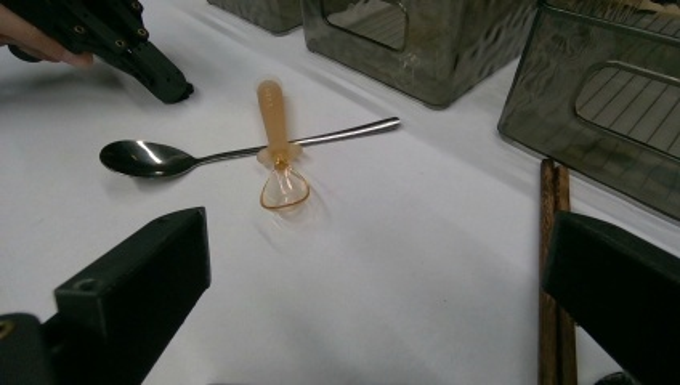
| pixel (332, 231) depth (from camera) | 18.0 centimeters |
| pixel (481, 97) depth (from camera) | 24.7 centimeters |
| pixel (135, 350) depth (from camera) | 6.2 centimeters |
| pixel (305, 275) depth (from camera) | 16.5 centimeters |
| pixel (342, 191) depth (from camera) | 19.8 centimeters |
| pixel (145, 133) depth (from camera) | 24.9 centimeters |
